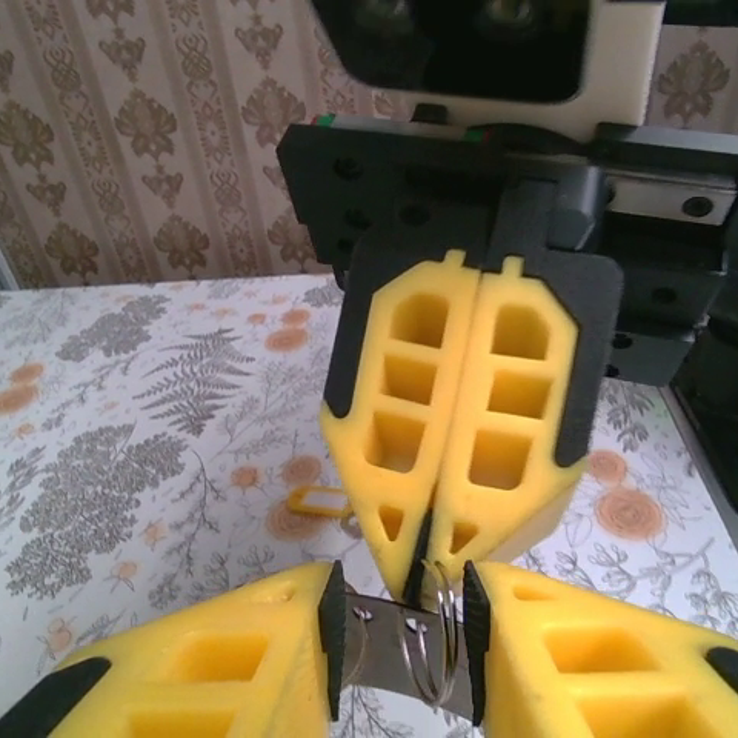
Prompt: If the flat silvery metal strip seen at (385, 655) and the small yellow-headed key seen at (311, 500) swapped places, would the flat silvery metal strip seen at (385, 655) end up farther from the camera than it is now?
Response: Yes.

Prompt: If you ran a tape measure from the lens to each object, which of the flat silvery metal strip seen at (385, 655) or the small yellow-headed key seen at (311, 500) would give the larger reading?
Response: The small yellow-headed key.

